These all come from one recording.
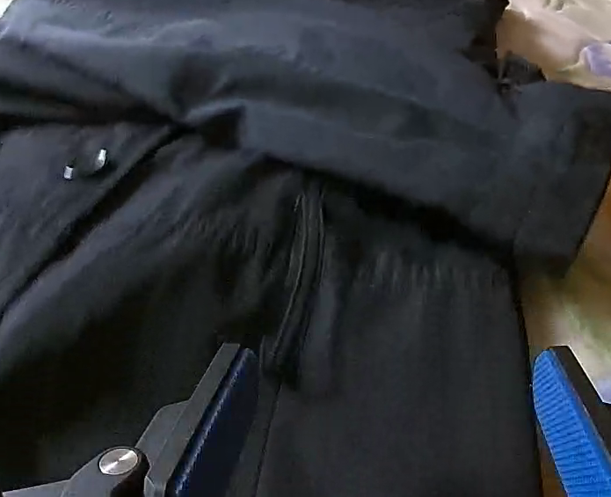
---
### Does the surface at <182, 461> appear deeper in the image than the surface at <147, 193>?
no

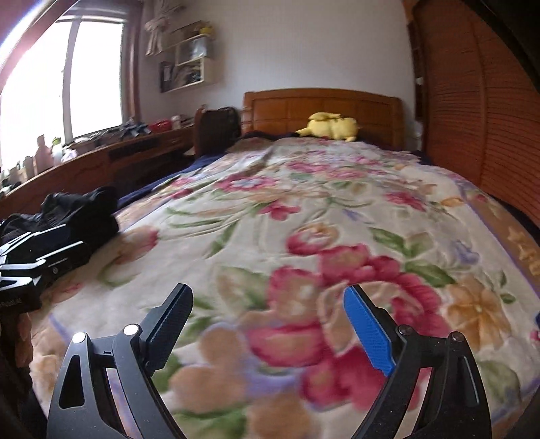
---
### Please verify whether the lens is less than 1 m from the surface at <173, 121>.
no

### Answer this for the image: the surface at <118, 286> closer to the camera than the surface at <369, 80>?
yes

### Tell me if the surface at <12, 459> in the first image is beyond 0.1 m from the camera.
yes

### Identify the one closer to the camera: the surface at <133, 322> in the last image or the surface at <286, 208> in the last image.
surface at <133, 322> in the last image

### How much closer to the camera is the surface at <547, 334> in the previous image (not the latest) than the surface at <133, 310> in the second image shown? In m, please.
0.046

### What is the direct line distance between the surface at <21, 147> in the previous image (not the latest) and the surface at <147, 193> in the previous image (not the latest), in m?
0.094

